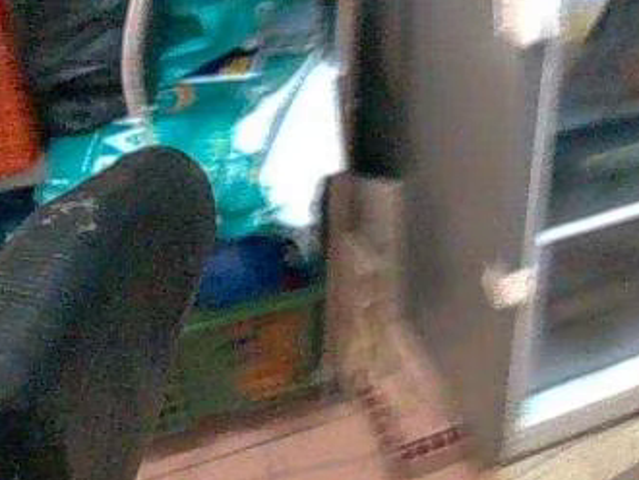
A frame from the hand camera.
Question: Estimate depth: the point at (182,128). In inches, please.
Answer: 25.7 in

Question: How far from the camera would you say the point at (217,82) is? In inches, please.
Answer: 27.8 in

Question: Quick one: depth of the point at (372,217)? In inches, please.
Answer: 35.7 in

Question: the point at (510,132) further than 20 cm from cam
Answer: yes

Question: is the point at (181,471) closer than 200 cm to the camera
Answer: yes

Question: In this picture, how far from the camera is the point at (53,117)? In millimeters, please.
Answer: 650 mm

